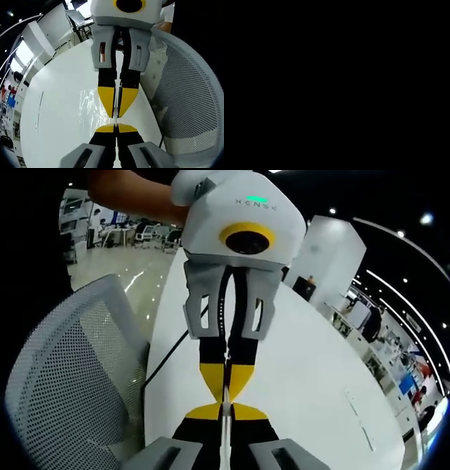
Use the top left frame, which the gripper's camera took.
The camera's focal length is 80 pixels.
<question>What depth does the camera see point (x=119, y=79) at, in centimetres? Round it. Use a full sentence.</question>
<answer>The z-distance from the camera to point (x=119, y=79) is 29 cm.</answer>
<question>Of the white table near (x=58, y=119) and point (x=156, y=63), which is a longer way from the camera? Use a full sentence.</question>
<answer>Of the white table near (x=58, y=119) and point (x=156, y=63), the more remote from the camera is the white table near (x=58, y=119).</answer>
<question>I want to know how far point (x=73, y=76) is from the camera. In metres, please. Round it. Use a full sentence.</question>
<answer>Seen from the camera, point (x=73, y=76) lies at a depth of 0.39 m.</answer>
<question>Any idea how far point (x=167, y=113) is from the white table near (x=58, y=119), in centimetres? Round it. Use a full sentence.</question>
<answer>In the real scene, point (x=167, y=113) and the white table near (x=58, y=119) are separated by 40 cm, point to point.</answer>
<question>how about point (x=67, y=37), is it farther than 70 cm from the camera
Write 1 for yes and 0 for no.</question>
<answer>1</answer>
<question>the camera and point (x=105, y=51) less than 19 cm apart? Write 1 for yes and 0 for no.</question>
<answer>1</answer>
